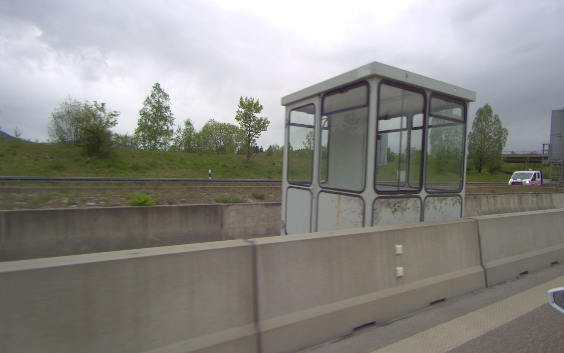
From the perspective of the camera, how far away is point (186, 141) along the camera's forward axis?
117 feet

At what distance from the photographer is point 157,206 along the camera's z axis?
565cm

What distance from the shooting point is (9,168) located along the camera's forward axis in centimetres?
1889

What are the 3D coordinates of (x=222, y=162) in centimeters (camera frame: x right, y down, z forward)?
(-634, -156, 2956)

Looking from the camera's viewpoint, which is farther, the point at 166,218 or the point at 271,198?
the point at 271,198

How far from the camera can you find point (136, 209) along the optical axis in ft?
17.5

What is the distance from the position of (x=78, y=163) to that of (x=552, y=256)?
26.5 meters

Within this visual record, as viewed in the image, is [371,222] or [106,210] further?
[106,210]

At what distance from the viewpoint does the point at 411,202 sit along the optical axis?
13.5 ft

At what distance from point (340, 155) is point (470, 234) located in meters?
2.89

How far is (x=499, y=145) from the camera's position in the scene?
61305mm

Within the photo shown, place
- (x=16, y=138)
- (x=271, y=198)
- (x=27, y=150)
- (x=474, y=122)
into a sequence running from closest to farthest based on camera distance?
(x=271, y=198), (x=27, y=150), (x=16, y=138), (x=474, y=122)

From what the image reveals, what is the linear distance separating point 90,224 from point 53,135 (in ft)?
92.9

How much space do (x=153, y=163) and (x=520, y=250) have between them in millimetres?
25188

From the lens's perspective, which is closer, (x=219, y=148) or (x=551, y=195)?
(x=551, y=195)

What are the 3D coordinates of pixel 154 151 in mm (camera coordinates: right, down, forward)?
(-12829, -2604, 28592)

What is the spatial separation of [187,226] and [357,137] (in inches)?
159

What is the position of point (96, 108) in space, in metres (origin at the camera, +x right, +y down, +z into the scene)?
(-15.29, -5.52, 23.58)

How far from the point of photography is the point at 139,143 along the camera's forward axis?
3191 centimetres

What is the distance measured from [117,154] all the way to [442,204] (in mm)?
26585

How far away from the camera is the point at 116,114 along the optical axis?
2449cm

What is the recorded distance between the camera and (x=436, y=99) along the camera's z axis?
433cm

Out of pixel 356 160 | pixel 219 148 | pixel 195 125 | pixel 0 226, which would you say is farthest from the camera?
pixel 219 148
